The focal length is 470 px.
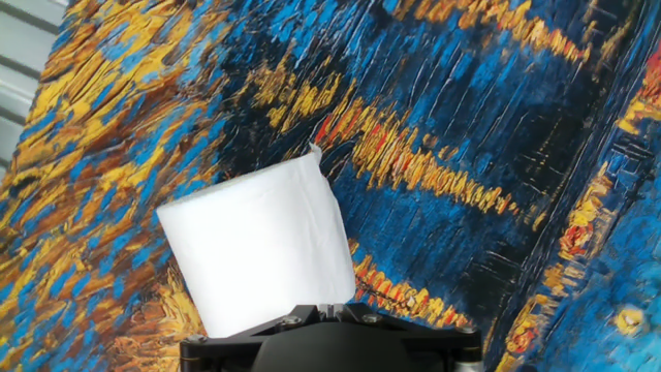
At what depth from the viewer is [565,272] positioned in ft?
1.375

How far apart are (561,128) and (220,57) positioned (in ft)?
0.964

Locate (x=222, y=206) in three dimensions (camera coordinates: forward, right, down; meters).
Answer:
(0.298, -0.072, 0.009)

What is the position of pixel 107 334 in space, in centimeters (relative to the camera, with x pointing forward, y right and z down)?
(41.3, -20.0, 12.5)

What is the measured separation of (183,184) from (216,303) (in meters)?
0.129

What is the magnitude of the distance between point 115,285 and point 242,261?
6.71 inches

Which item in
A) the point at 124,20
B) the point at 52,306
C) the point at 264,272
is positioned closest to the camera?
the point at 264,272

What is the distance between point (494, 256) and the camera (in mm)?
415

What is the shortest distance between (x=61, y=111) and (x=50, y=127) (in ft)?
0.056

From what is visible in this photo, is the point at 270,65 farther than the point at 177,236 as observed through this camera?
Yes

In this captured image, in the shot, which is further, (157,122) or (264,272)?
(157,122)

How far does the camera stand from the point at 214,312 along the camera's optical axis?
12.39 inches

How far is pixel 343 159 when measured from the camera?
40.0 centimetres

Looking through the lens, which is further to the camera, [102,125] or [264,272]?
[102,125]

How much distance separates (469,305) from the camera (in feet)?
1.379

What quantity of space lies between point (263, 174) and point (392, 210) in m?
0.146

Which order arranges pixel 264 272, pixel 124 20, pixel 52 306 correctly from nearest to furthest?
pixel 264 272, pixel 124 20, pixel 52 306

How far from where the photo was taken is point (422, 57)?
0.389 meters

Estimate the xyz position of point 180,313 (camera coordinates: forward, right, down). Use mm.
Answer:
(413, -136, 106)

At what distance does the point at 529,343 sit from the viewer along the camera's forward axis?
42.8 cm

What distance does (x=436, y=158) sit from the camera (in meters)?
0.400

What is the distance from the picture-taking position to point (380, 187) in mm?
403

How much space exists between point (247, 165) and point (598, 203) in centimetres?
30.8
